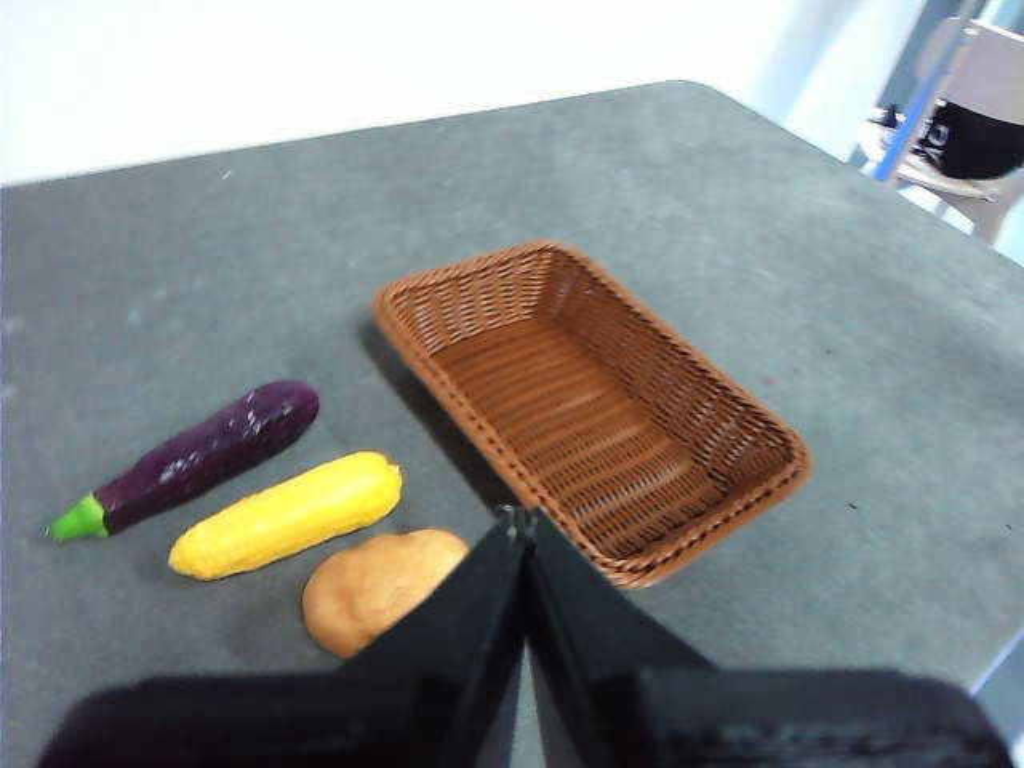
(1) how wide the eggplant is?
Solution: 4.0cm.
(2) Estimate the camera's range to the eggplant.
Solution: 44.6cm.
